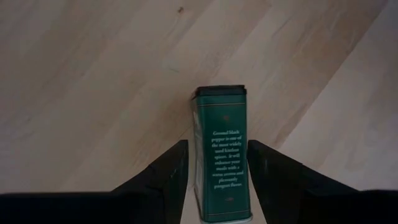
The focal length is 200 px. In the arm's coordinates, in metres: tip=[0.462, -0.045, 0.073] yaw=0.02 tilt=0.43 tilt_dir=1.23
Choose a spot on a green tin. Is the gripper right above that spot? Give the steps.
Green tin: pixel (222, 156)
Where the gripper would land: (217, 148)
Gap right in the picture ~ 0.003 m
Gap up in the picture ~ -0.004 m
Picture right, in the arm's axes = (cos(yaw), sin(yaw)) = (cos(0.02), sin(0.02)) = (1.000, 0.020)
Picture up, in the arm's axes = (-sin(yaw), cos(yaw)) = (-0.020, 1.000)
Move = gap right * picture right + gap up * picture up = 0.003 * (1.000, 0.020) + (-0.004) * (-0.020, 1.000) = (0.003, -0.004) m
Goal = tip + move = (0.462, -0.045) + (0.003, -0.004) = (0.465, -0.049) m
Length of the move = sqrt(0.003**2 + (-0.004)**2) = 0.005 m
Lined up (within 0.02 m)? 0.005 < 0.02, so yes
